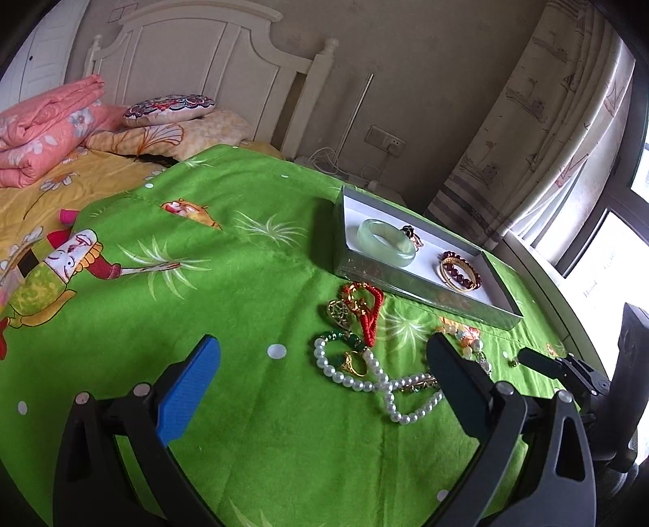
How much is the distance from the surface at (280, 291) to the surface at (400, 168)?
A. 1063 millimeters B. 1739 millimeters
A
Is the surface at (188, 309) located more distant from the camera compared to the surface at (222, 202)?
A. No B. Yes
A
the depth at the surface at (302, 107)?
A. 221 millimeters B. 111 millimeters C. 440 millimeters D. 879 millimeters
D
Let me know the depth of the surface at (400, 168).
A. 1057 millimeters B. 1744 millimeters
A
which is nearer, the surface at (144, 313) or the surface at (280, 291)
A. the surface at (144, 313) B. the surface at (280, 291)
A
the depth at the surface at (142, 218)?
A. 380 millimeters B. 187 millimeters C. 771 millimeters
B
